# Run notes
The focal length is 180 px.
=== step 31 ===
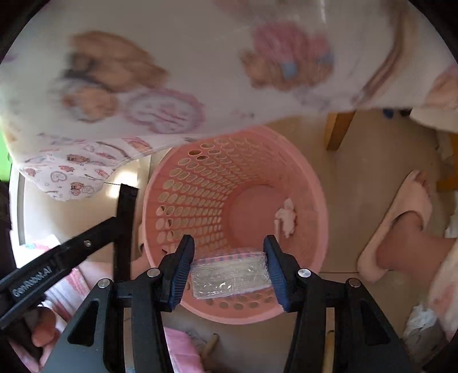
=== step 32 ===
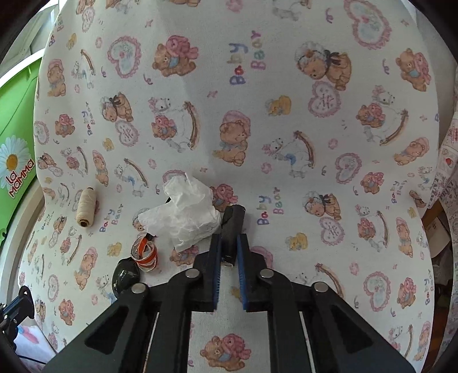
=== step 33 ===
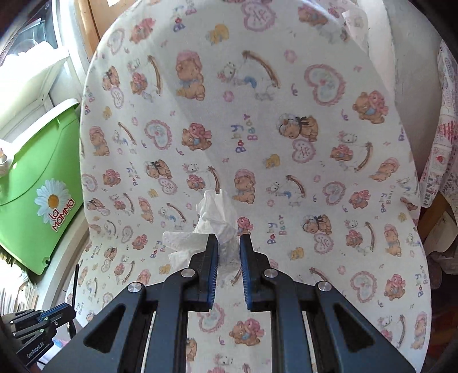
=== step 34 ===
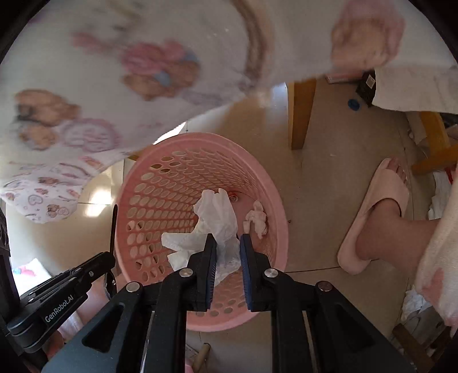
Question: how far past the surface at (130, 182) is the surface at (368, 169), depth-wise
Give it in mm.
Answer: 79mm.

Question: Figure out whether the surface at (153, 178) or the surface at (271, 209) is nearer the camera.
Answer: The surface at (271, 209).

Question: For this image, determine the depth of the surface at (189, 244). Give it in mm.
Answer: 138mm.

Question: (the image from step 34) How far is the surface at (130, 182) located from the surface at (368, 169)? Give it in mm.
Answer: 469mm.

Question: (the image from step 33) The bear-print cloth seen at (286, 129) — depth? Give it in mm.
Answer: 147mm.

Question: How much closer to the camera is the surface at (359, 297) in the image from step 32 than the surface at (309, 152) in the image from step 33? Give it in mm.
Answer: 67mm.

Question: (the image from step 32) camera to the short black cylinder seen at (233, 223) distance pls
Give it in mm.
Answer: 133mm.

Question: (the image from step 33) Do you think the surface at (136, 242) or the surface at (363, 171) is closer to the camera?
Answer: The surface at (363, 171).

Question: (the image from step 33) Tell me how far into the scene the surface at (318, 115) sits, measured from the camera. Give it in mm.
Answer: 126mm.

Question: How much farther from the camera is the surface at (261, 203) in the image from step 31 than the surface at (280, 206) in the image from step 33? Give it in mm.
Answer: 172mm.

